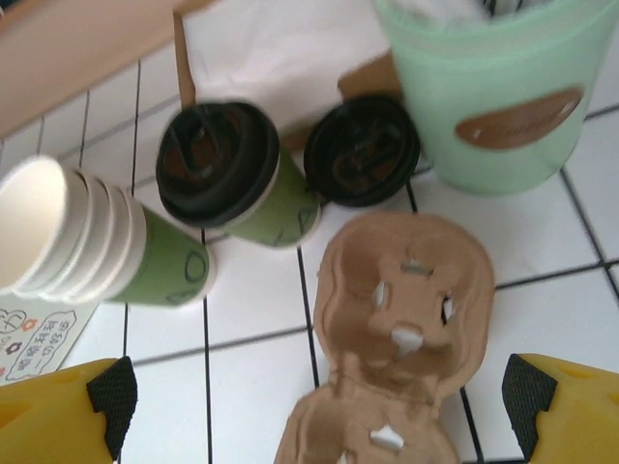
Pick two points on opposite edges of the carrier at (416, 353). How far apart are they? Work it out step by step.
True size ≈ 9.8 cm
Edge pixels: (315, 330), (478, 368)
Apparent size = √((478 - 315)² + (368 - 330)²) = 167 px
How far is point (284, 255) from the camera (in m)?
0.328
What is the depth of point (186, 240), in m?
0.315
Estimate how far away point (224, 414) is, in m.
0.306
